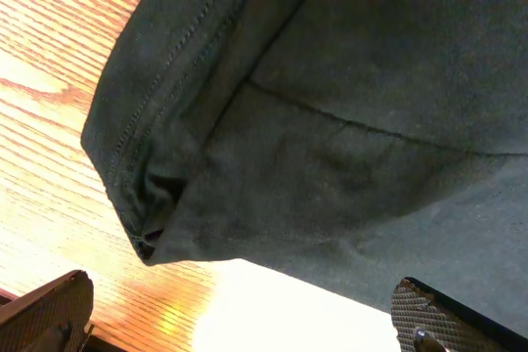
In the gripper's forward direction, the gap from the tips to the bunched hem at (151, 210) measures 65 mm.
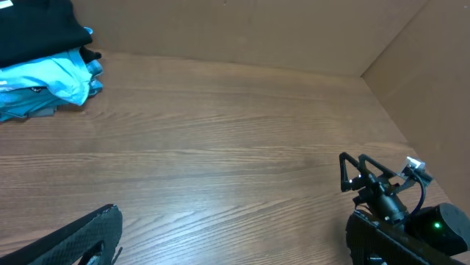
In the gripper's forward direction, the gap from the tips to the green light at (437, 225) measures 204 mm.
